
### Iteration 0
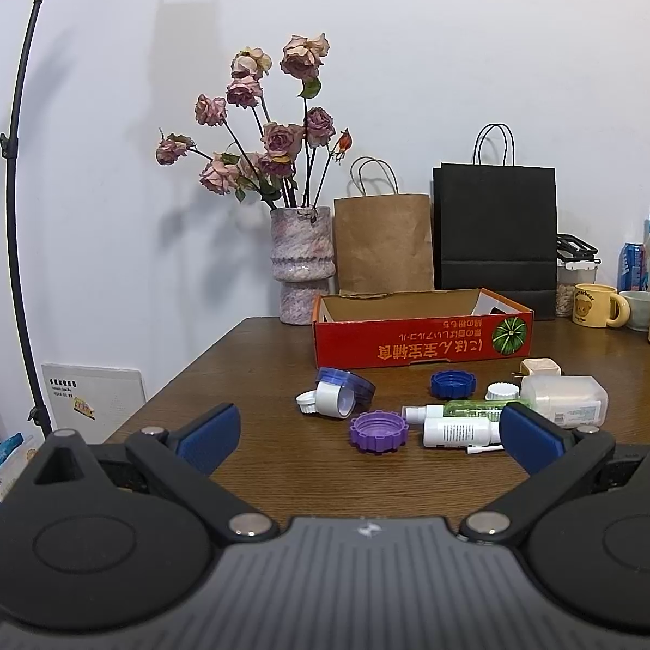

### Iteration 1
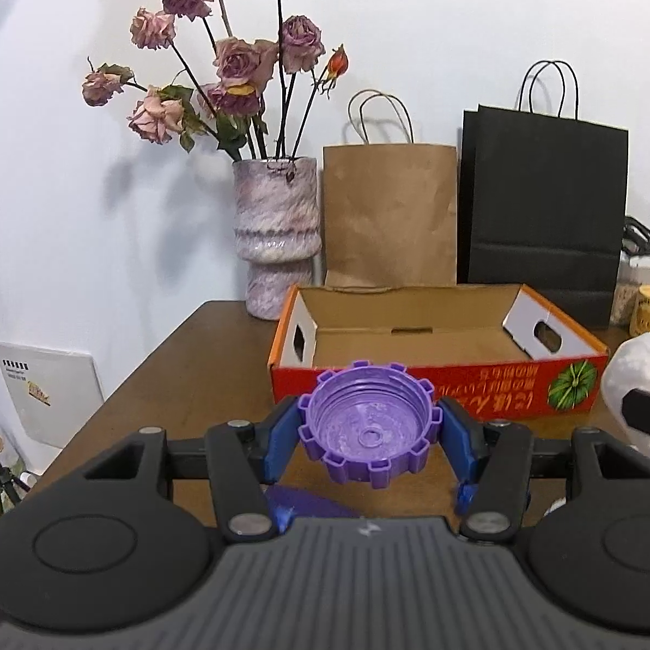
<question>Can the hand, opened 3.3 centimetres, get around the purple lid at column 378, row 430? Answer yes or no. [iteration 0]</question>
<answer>No.</answer>
